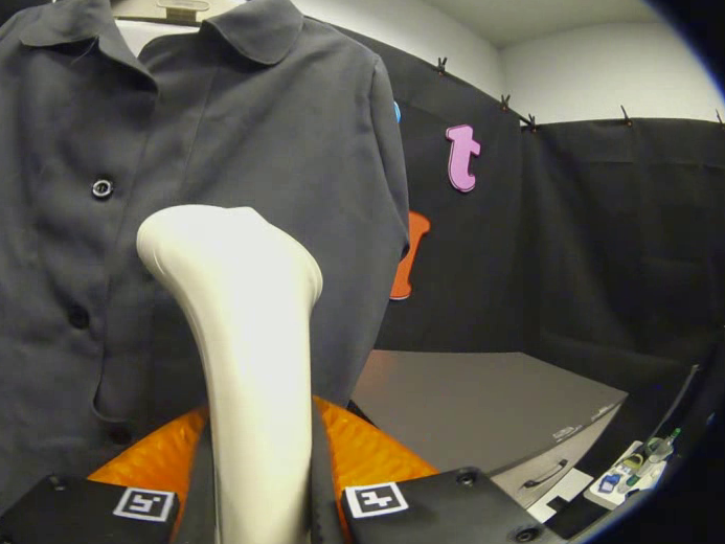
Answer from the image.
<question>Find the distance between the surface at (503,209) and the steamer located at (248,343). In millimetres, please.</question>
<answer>1571 mm</answer>
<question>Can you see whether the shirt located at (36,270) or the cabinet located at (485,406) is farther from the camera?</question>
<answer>The cabinet</answer>
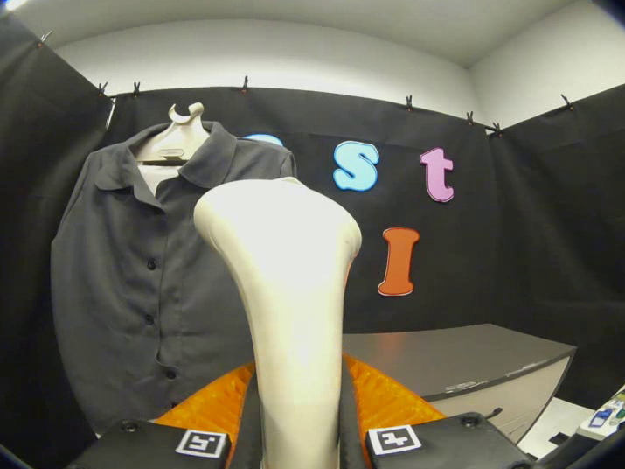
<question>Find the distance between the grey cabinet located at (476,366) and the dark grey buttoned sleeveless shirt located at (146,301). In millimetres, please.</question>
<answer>635 mm</answer>
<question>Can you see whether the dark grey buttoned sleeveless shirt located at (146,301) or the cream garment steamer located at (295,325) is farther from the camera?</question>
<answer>The dark grey buttoned sleeveless shirt</answer>
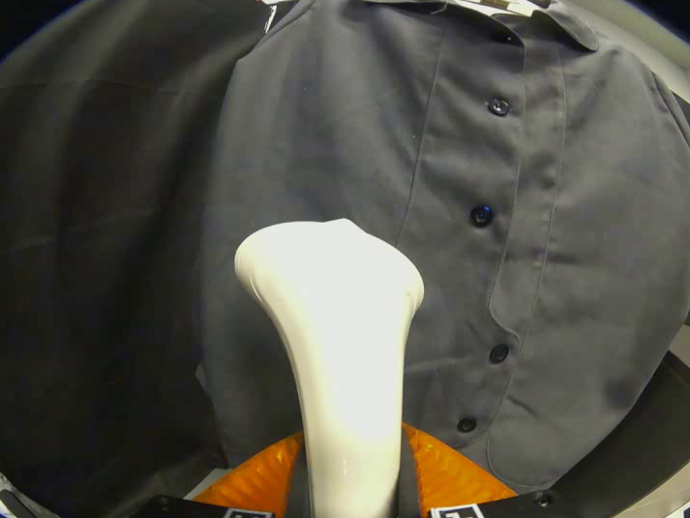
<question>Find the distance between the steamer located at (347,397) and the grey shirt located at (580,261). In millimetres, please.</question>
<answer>211 mm</answer>
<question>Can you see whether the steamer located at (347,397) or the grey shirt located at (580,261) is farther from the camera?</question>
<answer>The grey shirt</answer>
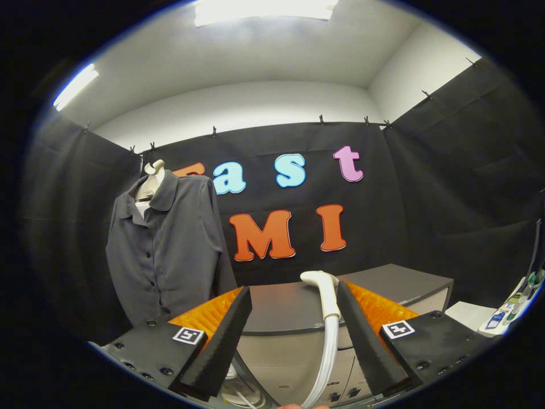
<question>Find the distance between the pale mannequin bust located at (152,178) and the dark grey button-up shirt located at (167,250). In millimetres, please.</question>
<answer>289 mm</answer>
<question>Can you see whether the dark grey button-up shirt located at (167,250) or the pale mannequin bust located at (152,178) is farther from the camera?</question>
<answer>The pale mannequin bust</answer>
